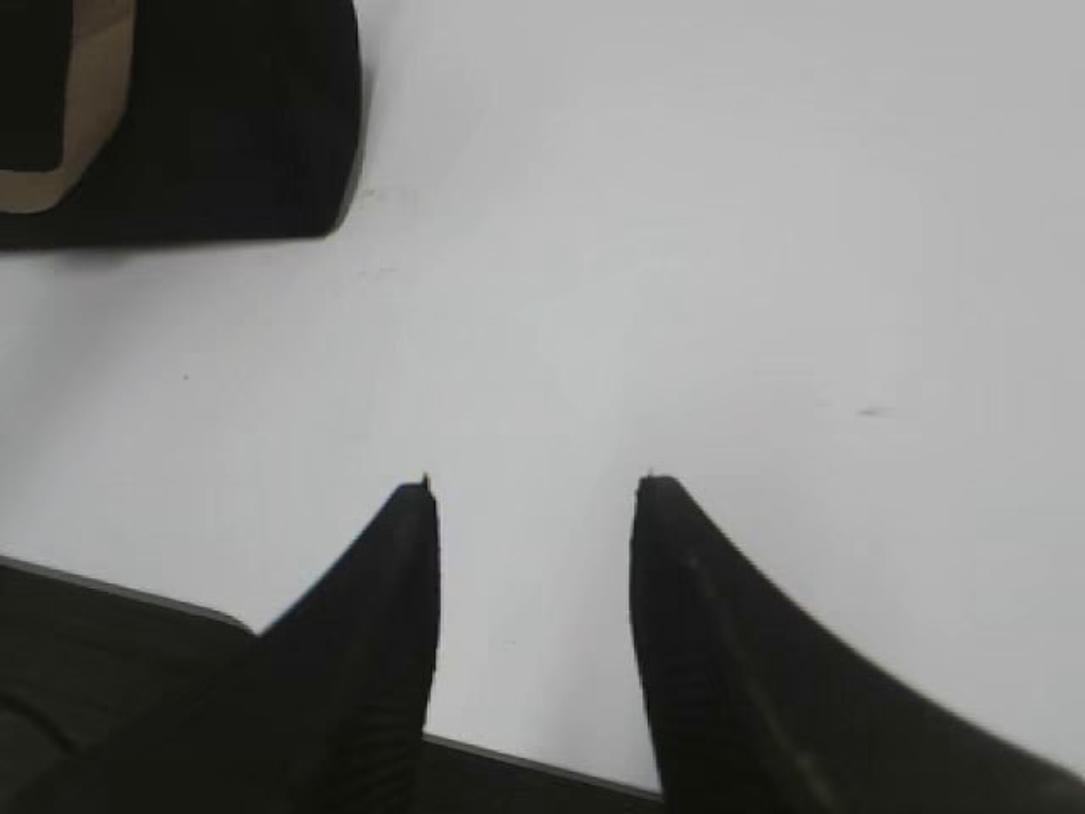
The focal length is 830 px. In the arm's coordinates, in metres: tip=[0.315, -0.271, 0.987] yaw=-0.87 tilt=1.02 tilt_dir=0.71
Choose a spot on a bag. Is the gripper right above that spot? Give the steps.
Bag: at (231, 144)
Going straight down, the gripper lands at: (542, 778)
Error right in the picture ≈ -0.140 m
Error up in the picture ≈ 0.266 m
Picture right, in the arm's axes = (cos(yaw), sin(yaw)) = (cos(-0.87), sin(-0.87)) = (0.645, -0.764)
Picture up, in the arm's axes = (-sin(yaw), cos(yaw)) = (0.764, 0.645)
Move = error right × picture right + error up × picture up = -0.140 × (0.645, -0.764) + 0.266 × (0.764, 0.645) = (0.113, 0.279) m
Target = tip + move = (0.315, -0.271) + (0.113, 0.279) = (0.428, 0.008) m
Length of the move = √(0.113² + 0.279²) = 0.301 m
Lined up (within 0.02 m)? 0.301 ≥ 0.02, so no
